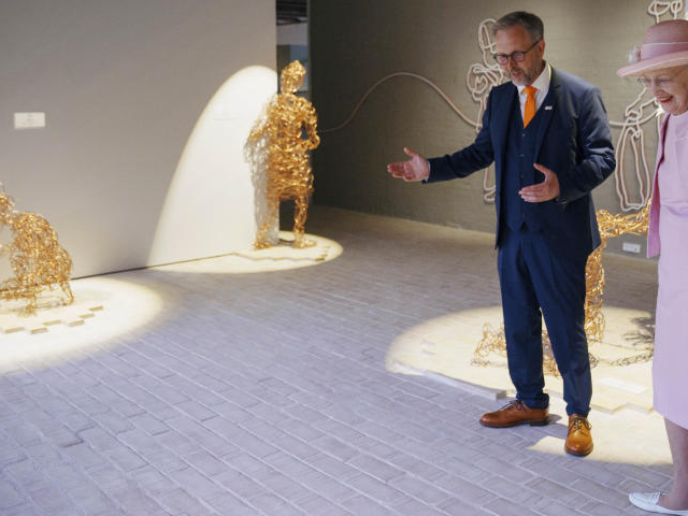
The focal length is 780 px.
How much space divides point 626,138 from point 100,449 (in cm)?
554

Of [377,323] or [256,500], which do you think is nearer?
[256,500]

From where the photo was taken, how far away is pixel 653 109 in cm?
700

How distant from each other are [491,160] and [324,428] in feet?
4.84

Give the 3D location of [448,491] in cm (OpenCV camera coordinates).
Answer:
(42, 93, 313)

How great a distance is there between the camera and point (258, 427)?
375cm

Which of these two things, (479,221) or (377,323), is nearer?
(377,323)

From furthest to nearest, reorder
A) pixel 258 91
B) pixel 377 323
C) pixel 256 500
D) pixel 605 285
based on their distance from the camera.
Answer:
pixel 258 91 → pixel 605 285 → pixel 377 323 → pixel 256 500

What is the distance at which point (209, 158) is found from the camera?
7.33m

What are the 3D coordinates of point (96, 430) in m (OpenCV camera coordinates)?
(-1.17, 0.81, 3.74)

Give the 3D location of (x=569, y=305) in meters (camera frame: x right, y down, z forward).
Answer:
(0.94, 0.20, 3.27)

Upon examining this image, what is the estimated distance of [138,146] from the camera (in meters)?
6.87

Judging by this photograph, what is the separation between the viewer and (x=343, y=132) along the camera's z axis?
33.9 ft

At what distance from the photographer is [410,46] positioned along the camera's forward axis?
9250 millimetres

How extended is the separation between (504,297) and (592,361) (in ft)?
4.30

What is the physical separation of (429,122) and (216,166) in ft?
9.54

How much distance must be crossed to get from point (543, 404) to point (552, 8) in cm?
527

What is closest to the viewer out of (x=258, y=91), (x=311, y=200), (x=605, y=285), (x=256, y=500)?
(x=256, y=500)

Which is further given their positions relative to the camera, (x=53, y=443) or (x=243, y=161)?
(x=243, y=161)

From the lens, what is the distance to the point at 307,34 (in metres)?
10.7

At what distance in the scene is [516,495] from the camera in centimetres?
309

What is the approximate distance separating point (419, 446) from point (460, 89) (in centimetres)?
594

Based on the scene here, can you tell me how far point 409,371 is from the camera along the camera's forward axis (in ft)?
14.7
